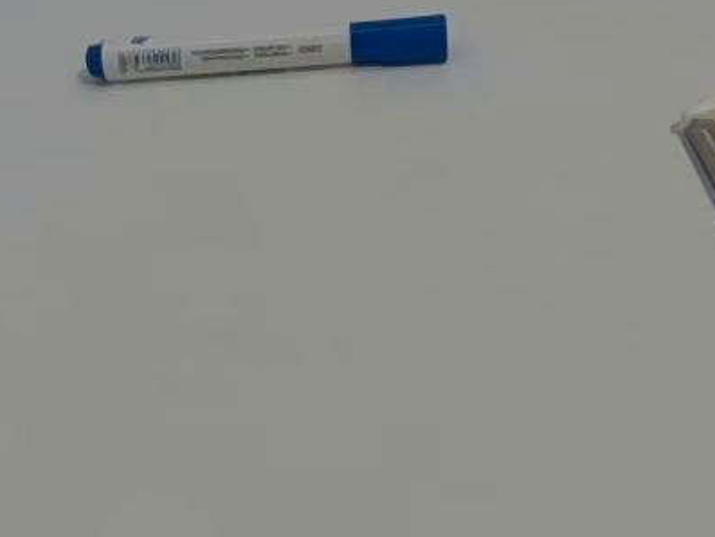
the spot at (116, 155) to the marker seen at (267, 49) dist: 7.7 centimetres
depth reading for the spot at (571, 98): 45.3 centimetres
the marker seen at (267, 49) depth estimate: 47.6 centimetres
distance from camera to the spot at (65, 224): 41.7 centimetres
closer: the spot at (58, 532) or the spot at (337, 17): the spot at (58, 532)
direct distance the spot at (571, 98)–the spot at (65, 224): 19.4 centimetres
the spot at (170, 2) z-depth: 53.7 centimetres
